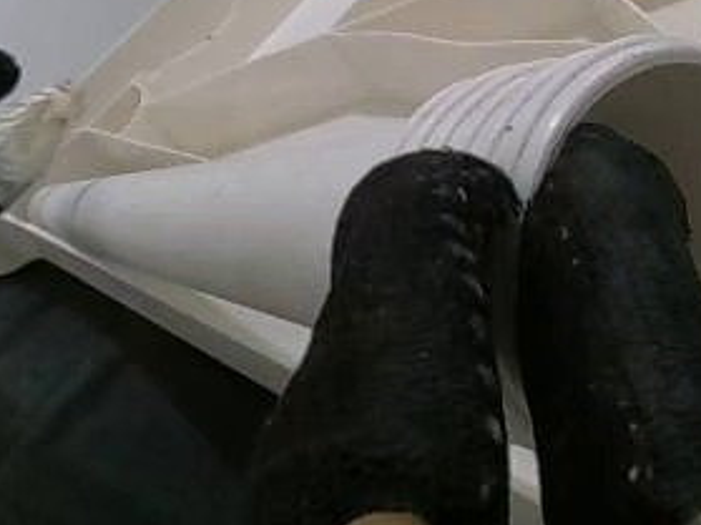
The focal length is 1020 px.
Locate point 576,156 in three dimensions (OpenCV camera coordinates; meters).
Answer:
(0.020, -0.009, 0.087)

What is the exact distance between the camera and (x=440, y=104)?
107 millimetres

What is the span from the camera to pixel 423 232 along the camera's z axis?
2.94 inches

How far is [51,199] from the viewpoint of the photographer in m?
0.365

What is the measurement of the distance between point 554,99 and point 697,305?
0.103 feet

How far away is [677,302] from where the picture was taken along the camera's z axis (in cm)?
6.9

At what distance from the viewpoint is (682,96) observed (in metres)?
0.100

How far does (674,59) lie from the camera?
0.096 meters

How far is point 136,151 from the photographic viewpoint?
407 millimetres

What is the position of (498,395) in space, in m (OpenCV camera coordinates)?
(0.010, 0.009, 0.066)

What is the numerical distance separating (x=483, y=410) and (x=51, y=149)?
0.317 m

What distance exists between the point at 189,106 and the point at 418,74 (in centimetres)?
12.1

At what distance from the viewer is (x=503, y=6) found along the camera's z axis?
0.337 m

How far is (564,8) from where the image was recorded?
32.1cm

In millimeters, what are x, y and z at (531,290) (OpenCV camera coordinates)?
(14, 2, 79)

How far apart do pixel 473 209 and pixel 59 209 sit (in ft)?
0.955
